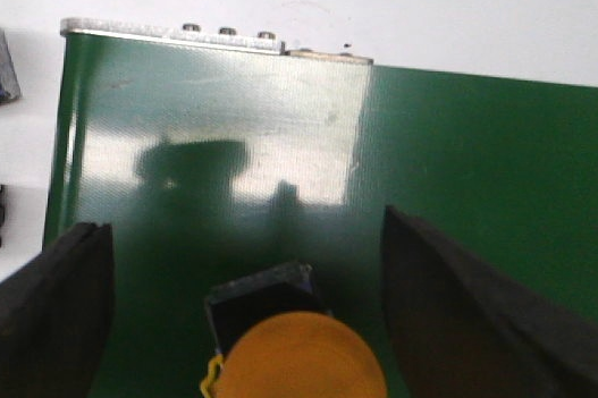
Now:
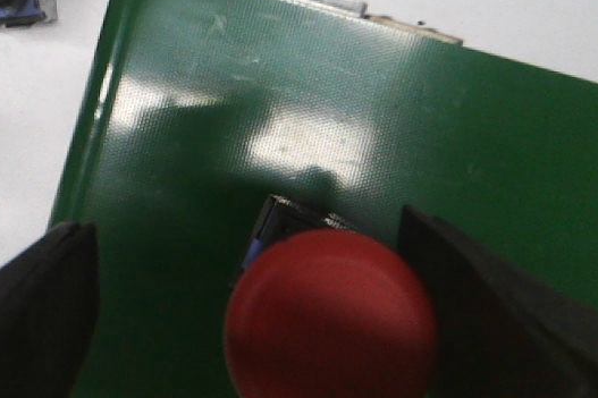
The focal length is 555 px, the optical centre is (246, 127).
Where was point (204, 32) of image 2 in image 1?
[152, 89]
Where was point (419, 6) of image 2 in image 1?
[342, 31]
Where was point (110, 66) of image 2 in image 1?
[72, 132]
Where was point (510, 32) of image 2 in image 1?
[426, 41]
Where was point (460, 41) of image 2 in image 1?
[370, 60]
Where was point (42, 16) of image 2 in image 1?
[6, 95]
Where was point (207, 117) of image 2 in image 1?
[164, 161]
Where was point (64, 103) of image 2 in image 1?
[38, 170]
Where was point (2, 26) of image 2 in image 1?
out of view
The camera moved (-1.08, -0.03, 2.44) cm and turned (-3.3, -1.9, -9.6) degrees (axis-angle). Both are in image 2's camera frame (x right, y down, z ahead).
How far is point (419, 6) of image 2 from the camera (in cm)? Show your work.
Same point in image 1: (342, 31)
Lens distortion: small
Without the rotation = (342, 31) rotated by (3.3, 1.9, 9.6) degrees = (380, 16)
Shift in x = 380 − 419 = -39 px
Pixels from centre = 380 − 246 = 134 px
Depth = (focal length × move right − pixels from centre × move ahead) ÷ shift = (555 × (-1.08) − 134 × 2.44) ÷ (-39) = (-599.4 − 326.96) ÷ (-39) = -926.36 ÷ (-39) = 23.8 cm
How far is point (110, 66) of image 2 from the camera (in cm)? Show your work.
Same point in image 1: (72, 132)
Lens distortion: small
Without the rotation = (72, 132) rotated by (3.3, 1.9, 9.6) degrees = (96, 73)
Shift in x = 96 − 110 = -14 px
Pixels from centre = 96 − 246 = -150 px
Depth = (focal length × move right − pixels from centre × move ahead) ÷ shift = (555 × (-1.08) − (-150) × 2.44) ÷ (-14) = (-599.4 − (-366)) ÷ (-14) = -233.4 ÷ (-14) = 16.7 cm
